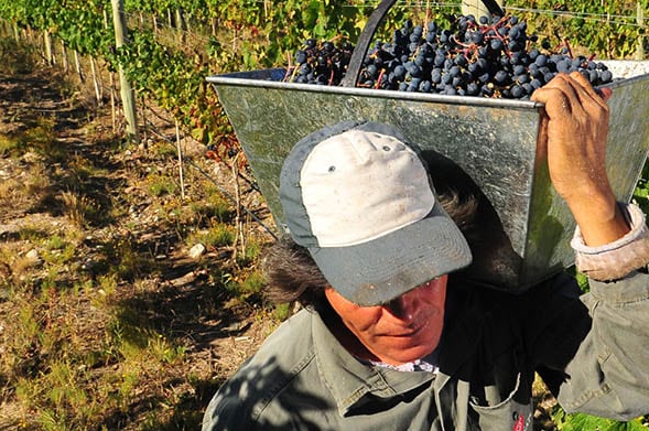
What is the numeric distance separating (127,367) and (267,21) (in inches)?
182

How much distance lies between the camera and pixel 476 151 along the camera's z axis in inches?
47.6

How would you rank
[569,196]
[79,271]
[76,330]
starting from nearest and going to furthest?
[569,196]
[76,330]
[79,271]

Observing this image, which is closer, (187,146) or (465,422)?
(465,422)

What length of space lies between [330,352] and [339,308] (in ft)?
0.32

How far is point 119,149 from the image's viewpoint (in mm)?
10267

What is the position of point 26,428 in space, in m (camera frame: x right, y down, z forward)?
(-1.61, 1.16, 4.32)

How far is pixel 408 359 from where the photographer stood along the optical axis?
4.64 ft

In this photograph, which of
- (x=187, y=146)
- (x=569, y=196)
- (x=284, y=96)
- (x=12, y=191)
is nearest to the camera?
(x=569, y=196)

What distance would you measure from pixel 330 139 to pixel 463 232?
30 centimetres

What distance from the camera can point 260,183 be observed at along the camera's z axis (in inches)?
65.9

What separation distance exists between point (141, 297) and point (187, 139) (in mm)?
4764

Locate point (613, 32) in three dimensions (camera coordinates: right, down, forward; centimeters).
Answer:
(436, -276, 1152)

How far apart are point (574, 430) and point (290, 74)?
1.61m

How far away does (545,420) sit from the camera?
13.0 feet

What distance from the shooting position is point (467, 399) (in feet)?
5.11

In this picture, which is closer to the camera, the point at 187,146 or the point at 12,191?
the point at 12,191

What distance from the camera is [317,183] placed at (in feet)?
3.93

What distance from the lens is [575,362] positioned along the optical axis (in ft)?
5.00

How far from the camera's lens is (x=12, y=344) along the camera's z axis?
5221 millimetres

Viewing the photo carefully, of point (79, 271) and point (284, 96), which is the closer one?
point (284, 96)

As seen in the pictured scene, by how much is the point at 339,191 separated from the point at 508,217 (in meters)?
0.30

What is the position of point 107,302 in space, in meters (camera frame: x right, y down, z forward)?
(-1.58, 0.64, 5.78)
